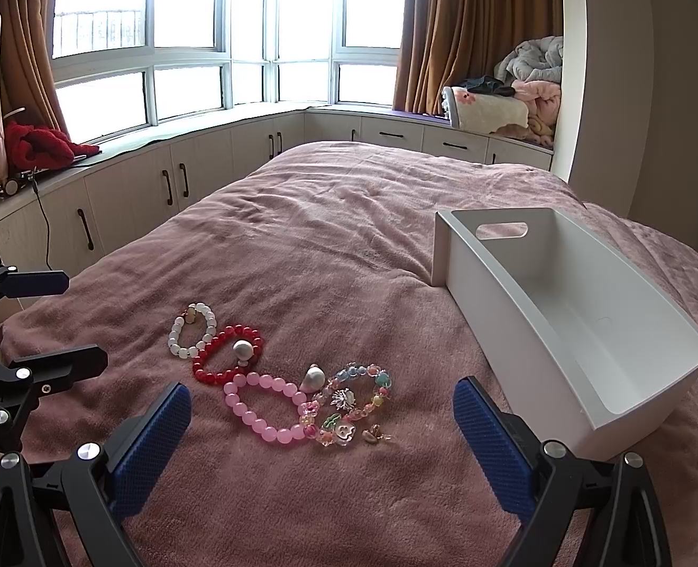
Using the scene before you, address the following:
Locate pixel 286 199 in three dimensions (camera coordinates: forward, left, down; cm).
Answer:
(55.7, 11.0, -14.9)

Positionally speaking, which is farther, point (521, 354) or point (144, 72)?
point (144, 72)

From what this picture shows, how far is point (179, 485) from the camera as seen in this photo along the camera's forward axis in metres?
0.17

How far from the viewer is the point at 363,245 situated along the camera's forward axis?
1.496 ft

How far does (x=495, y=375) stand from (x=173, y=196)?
112.9 centimetres

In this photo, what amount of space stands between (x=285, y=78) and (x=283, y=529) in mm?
2832

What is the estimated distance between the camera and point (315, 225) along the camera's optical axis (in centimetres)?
48.9

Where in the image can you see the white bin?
(556, 322)

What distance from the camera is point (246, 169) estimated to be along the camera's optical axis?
1.39 meters

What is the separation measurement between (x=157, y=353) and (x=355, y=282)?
0.770 feet

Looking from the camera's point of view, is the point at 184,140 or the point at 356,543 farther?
the point at 184,140

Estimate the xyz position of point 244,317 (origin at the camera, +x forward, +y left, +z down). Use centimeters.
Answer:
(33.2, 11.1, 3.6)

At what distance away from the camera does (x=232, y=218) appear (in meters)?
0.51

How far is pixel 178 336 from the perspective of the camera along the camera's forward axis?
302 millimetres

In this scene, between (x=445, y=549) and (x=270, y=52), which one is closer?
(x=445, y=549)

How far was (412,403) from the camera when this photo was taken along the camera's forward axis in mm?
256

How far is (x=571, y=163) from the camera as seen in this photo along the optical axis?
114.9 cm

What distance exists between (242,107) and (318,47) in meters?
0.82
